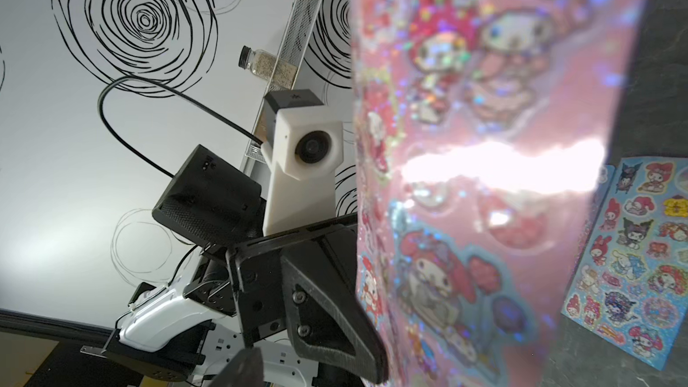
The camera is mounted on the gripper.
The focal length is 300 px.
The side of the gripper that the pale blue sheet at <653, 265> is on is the right.
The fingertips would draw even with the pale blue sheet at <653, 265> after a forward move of 15.0 cm.
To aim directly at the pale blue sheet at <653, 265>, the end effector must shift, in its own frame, down.
